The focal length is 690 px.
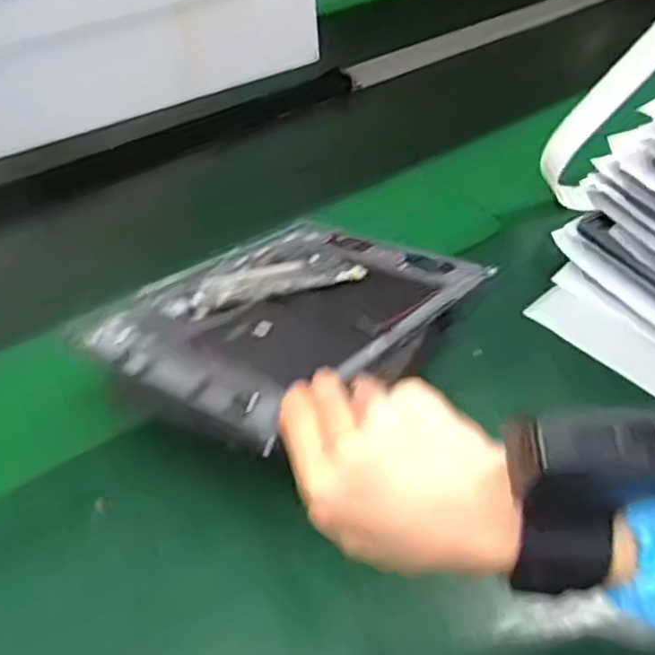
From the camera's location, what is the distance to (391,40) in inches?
48.21

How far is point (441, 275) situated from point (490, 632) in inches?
9.60

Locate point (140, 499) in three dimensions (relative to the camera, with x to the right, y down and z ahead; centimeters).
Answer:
(-11.2, 10.2, 40.5)

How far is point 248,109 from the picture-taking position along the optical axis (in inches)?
31.22

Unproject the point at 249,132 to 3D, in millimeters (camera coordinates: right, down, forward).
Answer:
(-92, -229, 802)

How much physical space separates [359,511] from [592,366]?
28.0cm

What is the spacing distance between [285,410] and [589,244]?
1.060 feet

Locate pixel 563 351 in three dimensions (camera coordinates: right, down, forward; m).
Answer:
(0.169, 0.017, 0.508)

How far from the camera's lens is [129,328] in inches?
16.73

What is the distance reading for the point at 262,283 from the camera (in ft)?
1.590

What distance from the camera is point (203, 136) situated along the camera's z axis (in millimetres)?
811

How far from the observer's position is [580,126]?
58.4cm

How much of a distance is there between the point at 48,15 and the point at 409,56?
1.433 feet

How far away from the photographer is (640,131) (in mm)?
469

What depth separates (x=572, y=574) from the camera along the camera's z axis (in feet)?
0.932

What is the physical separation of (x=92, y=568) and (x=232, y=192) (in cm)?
53.8

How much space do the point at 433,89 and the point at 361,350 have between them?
2.230 feet

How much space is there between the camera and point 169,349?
40.1cm
